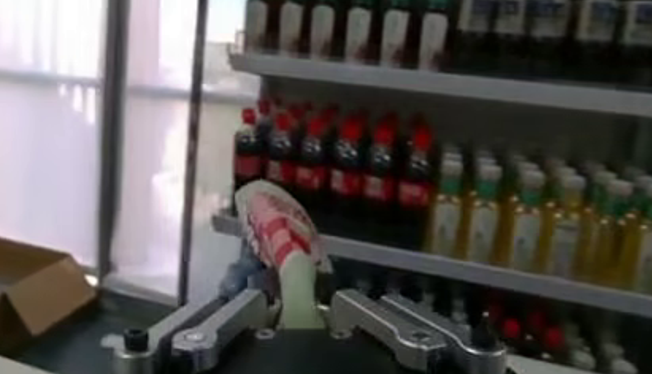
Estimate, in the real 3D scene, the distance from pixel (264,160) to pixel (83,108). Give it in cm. approx. 113 cm
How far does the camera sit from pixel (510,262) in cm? approx. 108 cm
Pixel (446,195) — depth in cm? approx. 108 cm
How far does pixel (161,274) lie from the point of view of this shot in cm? approx. 201 cm
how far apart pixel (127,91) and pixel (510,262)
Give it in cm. approx. 143 cm
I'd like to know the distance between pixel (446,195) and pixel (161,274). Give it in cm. approx. 132 cm
